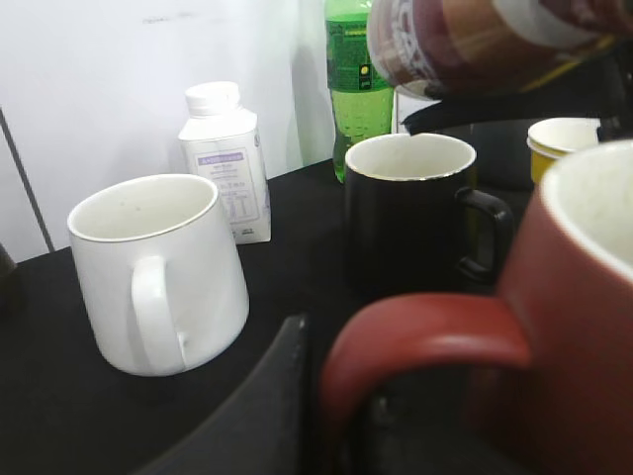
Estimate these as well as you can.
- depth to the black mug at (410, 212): 27.8 centimeters
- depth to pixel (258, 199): 37.1 centimeters
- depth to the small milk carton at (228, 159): 35.3 centimeters
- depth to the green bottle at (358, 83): 42.8 centimeters
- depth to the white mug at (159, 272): 22.4 centimeters
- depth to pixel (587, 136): 33.8 centimeters
